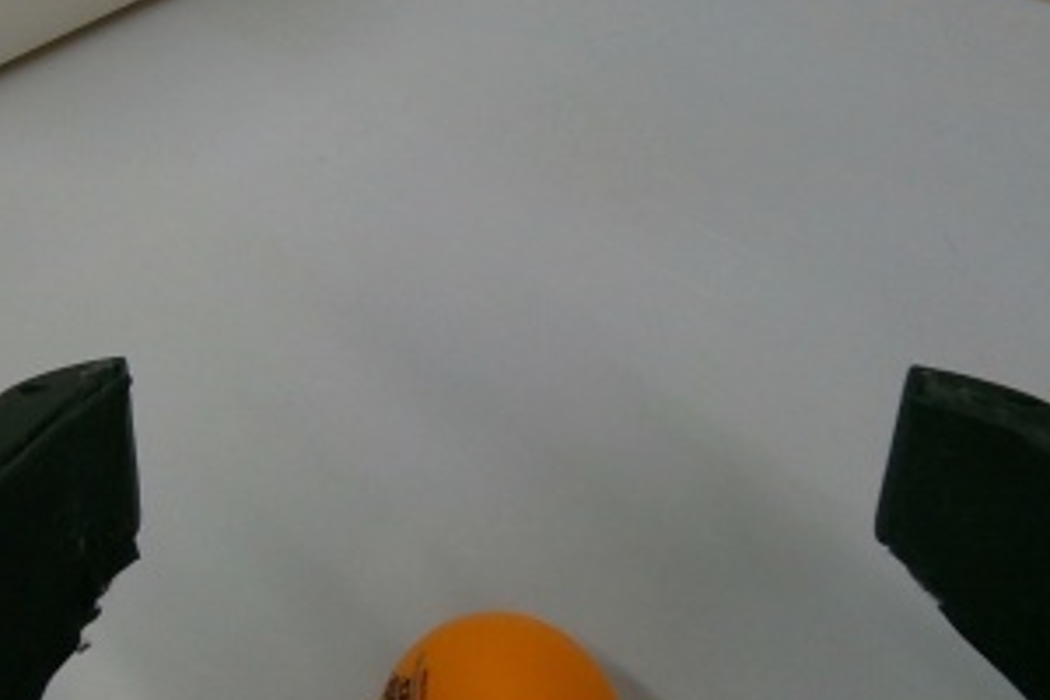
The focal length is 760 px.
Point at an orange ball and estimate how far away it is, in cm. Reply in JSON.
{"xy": [498, 684], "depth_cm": 11.0}
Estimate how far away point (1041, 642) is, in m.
0.068
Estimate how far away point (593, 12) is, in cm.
29.3
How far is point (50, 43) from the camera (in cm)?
30.0
